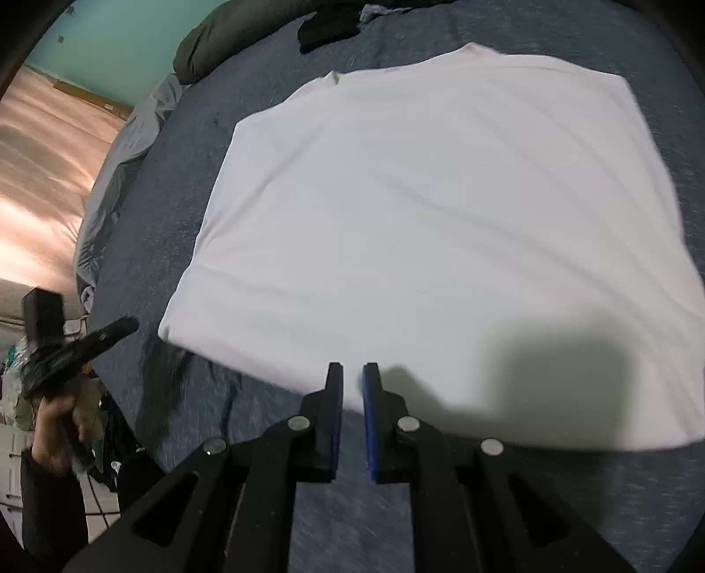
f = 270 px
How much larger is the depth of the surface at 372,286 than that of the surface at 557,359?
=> 0.06 m
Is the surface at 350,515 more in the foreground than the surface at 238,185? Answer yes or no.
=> Yes
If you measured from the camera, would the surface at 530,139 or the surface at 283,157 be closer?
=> The surface at 530,139
